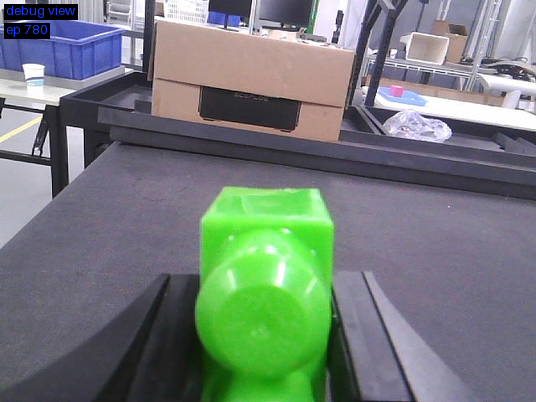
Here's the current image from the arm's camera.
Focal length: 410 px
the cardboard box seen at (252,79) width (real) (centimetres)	21
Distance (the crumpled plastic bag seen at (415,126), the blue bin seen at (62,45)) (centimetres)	134
